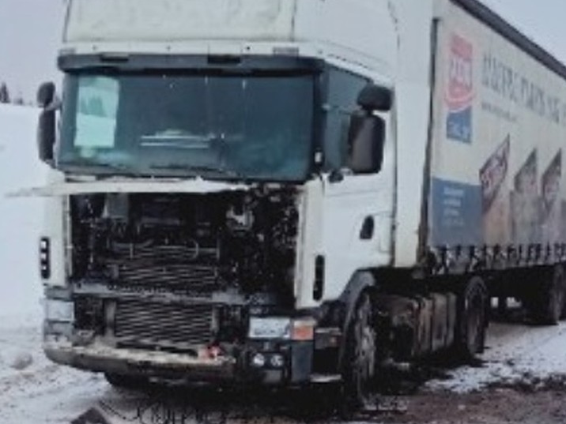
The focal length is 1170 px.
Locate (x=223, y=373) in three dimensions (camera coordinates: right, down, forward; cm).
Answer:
(-43, 118, 843)

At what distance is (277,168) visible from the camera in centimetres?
863

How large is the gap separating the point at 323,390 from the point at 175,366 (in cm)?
147

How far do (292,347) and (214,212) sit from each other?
115 centimetres

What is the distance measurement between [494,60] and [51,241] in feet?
20.7

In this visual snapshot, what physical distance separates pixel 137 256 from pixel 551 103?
31.7ft

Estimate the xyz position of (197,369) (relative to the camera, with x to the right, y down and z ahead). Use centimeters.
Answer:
(-62, 114, 846)

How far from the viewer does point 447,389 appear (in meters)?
11.3

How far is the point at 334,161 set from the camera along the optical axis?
8.79m

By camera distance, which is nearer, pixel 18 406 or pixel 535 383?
pixel 18 406

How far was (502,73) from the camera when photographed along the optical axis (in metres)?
13.7

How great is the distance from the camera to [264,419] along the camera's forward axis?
9137mm

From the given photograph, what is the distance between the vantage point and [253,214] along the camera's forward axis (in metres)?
8.56

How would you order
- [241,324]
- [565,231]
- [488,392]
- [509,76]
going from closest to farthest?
1. [241,324]
2. [488,392]
3. [509,76]
4. [565,231]

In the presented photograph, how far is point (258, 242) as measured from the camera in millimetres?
8560

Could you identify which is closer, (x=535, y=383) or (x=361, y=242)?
(x=361, y=242)

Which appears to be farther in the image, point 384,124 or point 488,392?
point 488,392

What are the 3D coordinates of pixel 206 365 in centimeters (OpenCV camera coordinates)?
(-55, 112, 843)

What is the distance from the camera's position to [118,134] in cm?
902

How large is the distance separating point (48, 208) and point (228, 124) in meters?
1.55

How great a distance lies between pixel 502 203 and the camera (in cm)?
1397

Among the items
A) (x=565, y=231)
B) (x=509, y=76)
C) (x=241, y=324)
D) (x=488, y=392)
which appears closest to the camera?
(x=241, y=324)

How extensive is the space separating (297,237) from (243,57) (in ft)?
4.76
